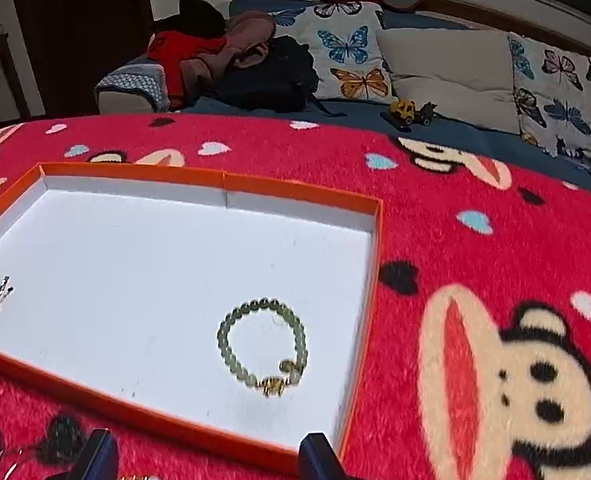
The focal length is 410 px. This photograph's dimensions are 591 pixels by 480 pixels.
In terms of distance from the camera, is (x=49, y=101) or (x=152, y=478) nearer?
(x=152, y=478)

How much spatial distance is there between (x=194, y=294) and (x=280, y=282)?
5.4 cm

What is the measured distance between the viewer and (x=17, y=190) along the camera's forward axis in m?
0.30

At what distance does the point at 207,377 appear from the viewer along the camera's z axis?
0.20 meters

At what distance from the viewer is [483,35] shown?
4.768ft

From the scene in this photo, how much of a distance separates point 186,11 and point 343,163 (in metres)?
1.37

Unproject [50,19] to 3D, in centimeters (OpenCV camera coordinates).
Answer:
(-134.5, -145.6, 194.2)

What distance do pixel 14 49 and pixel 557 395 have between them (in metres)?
2.84

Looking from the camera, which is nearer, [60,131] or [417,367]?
[417,367]

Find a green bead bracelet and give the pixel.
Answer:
(263, 346)

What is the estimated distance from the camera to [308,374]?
205 millimetres

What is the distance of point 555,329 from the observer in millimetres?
238

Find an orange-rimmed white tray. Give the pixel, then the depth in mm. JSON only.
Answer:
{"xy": [97, 406], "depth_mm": 167}

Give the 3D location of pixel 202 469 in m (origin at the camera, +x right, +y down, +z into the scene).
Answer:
(-0.039, 0.104, 0.163)

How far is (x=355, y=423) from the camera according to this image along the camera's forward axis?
18.8 cm

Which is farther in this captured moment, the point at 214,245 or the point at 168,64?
the point at 168,64

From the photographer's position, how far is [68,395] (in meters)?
0.17

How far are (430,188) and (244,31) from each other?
135.8 cm

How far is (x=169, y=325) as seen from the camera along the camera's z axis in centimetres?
22.5
